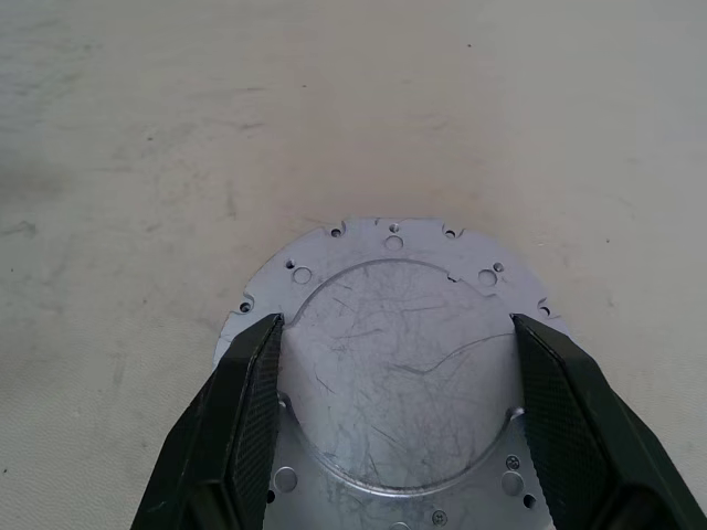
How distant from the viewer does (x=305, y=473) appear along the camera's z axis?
0.090m

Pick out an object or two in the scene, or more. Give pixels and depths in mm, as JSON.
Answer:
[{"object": "lid", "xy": [404, 375], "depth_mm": 96}]

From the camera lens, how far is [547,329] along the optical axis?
0.315 ft

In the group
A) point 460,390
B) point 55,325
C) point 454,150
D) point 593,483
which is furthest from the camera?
point 454,150

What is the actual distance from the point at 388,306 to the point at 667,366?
0.097 m

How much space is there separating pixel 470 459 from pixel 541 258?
8.9cm

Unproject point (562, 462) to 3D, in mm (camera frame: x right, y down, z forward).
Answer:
(37, 35, 75)

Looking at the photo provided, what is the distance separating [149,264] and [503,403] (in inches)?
4.78

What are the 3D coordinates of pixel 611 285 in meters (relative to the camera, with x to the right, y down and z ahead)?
(0.091, 0.008, 0.150)

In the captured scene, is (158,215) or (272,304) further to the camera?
(158,215)

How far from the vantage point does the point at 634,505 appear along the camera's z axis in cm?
6.2

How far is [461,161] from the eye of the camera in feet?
0.580

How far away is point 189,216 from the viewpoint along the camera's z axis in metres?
0.161

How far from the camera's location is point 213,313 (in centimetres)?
14.2

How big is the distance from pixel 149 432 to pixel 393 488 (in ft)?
0.250

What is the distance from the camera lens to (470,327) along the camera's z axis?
10.2 cm

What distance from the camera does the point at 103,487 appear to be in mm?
116

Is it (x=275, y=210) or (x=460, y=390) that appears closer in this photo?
(x=460, y=390)
